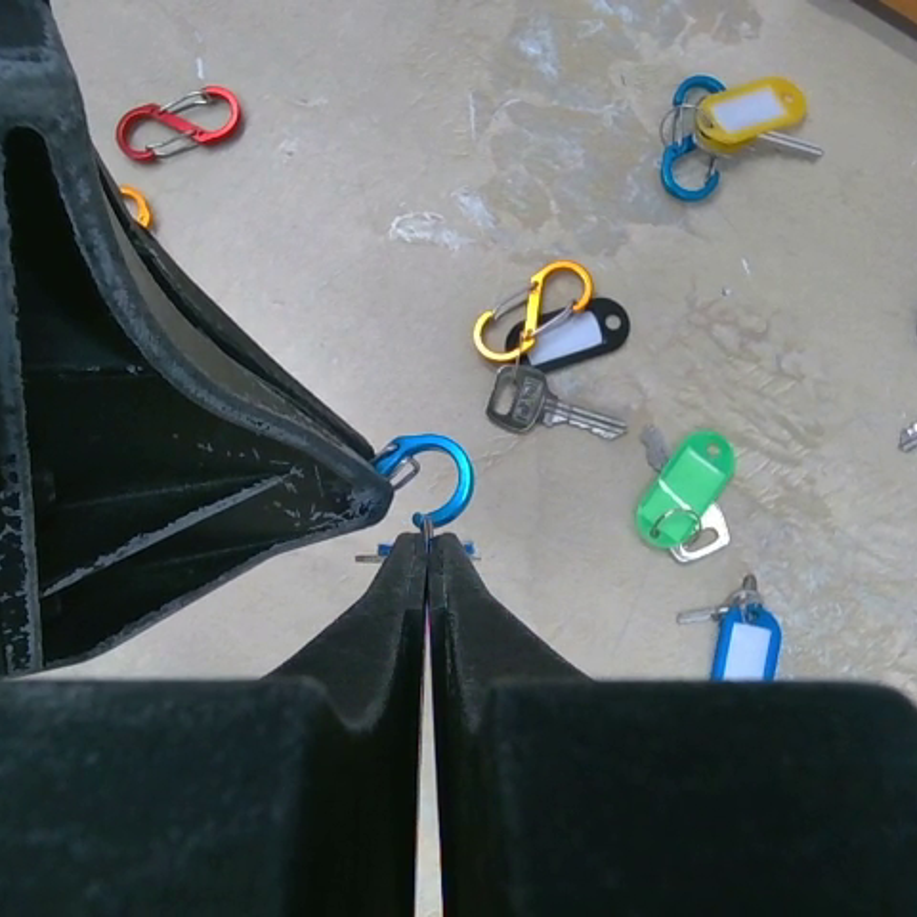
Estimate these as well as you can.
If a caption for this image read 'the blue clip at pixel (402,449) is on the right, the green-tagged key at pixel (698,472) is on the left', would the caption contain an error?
yes
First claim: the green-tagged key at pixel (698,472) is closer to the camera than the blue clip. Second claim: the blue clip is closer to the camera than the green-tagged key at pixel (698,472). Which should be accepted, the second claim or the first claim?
the second claim
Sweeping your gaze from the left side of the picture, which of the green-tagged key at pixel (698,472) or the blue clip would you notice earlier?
the blue clip
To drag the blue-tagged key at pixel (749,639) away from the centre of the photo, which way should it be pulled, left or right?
right
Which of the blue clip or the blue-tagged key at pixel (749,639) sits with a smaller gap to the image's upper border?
the blue clip
